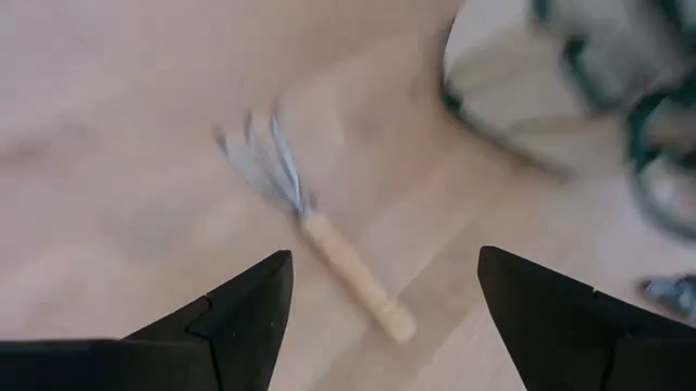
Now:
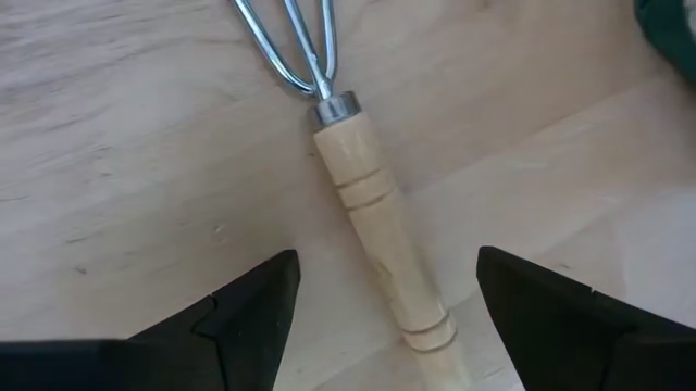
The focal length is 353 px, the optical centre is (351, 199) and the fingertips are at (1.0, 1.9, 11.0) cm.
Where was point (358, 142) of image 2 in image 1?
[322, 223]
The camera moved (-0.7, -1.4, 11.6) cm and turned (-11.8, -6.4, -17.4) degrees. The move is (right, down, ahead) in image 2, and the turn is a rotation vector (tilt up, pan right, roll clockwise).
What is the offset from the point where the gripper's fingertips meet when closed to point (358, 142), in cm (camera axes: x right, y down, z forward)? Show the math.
In image 1: (322, 223)
Lens distortion: too large to triangulate
Depth ≈ 9.0 cm
Right of the camera = (x - centre x) × depth / focal length = (358 - 351) × 9.0 / 353 = 0.2 cm
Down from the camera = (y - centre y) × depth / focal length = (142 - 199) × 9.0 / 353 = -1.5 cm
Offset = (right, down, depth) - fingertips = (0.2, -1.5, 9.0) - (1.0, 1.9, 11.0) = (-0.8, -3.4, -2.0) cm
Would the fingertips close on that exact spot? no
